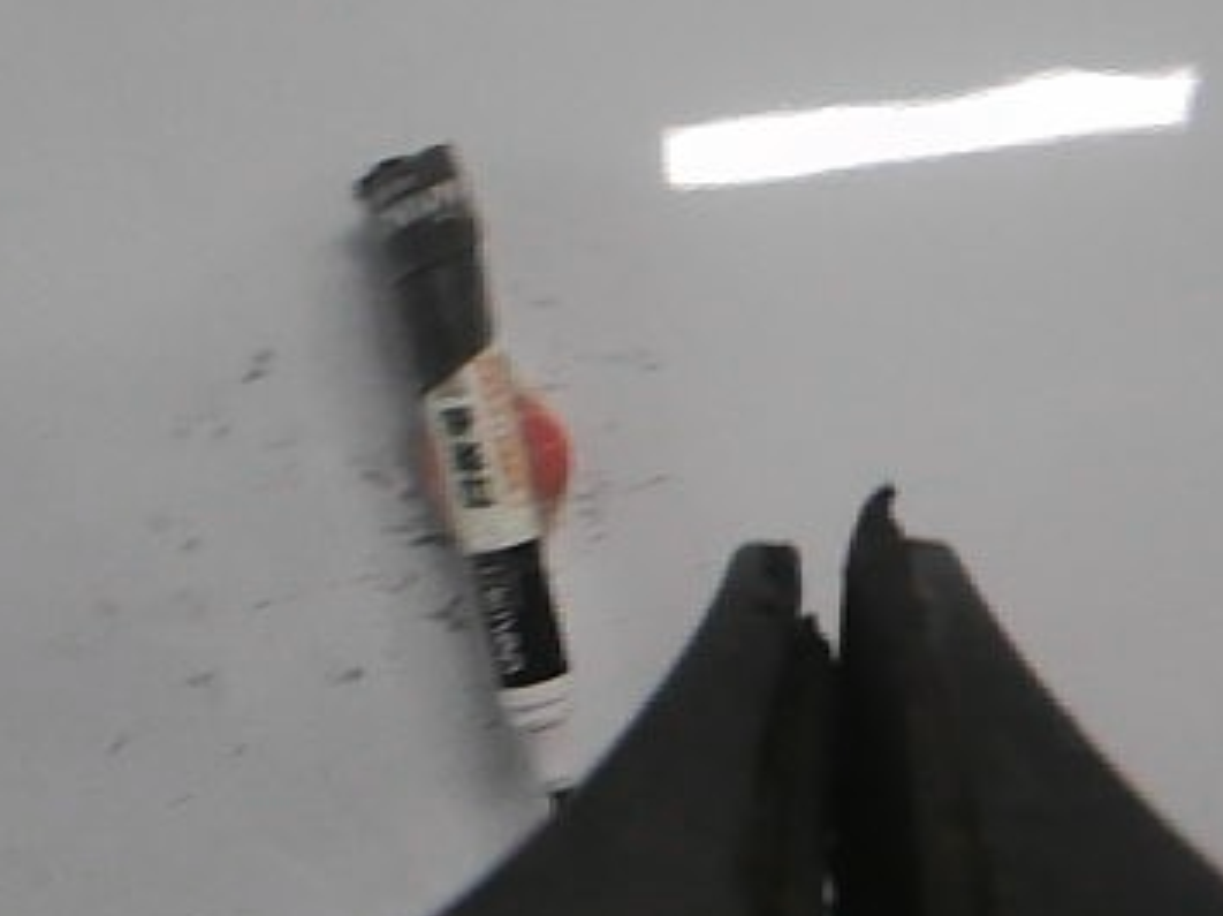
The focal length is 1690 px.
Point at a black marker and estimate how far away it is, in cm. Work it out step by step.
Location: (416, 198)
Edges: (405, 158), (562, 721)
Apparent size = sqrt((562 - 405)**2 + (721 - 158)**2) = 584 px
Real size ~ 11.5 cm
Depth = focal length * real size / apparent size = 1690 * 11.5 / 584 = 33.3 cm
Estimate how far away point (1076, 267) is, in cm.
37.6
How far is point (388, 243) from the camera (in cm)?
33.2
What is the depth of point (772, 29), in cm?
36.2
